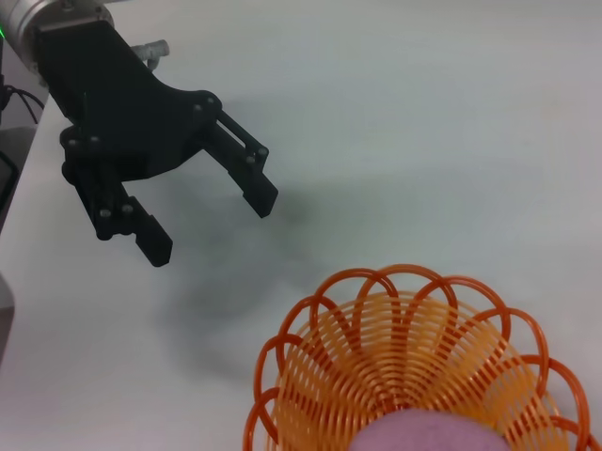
<question>Let me check the distance from the spot at x=569, y=325 to the spot at x=388, y=97. Measure in cm. Answer in JSON.</question>
<answer>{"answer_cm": 24.3}</answer>
<question>From this vantage point, how far off is the spot at x=388, y=97, in cm? Answer in JSON.</question>
<answer>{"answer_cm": 46.6}</answer>
<question>Report the point-to-point distance between the spot at x=66, y=329 and the spot at x=223, y=302. Measure in cm. Answer in JSON.</question>
<answer>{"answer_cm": 8.7}</answer>
<question>From the camera, how far is the spot at x=140, y=127, in cm? Answer in JSON.</question>
<answer>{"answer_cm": 25.6}</answer>
<question>What's the depth to the spot at x=535, y=394, in cm? Answer in JSON.</question>
<answer>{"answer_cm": 22.8}</answer>
<question>For this image, determine the depth of the spot at x=14, y=211. Measure in cm. Answer in JSON.</question>
<answer>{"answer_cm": 39.5}</answer>
<question>How far is the spot at x=14, y=211 located from the spot at x=535, y=394, in cm? Answer in JSON.</question>
<answer>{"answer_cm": 34.5}</answer>
<question>Quick one: depth of the spot at x=569, y=325, in cm? Answer in JSON.</question>
<answer>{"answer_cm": 29.2}</answer>
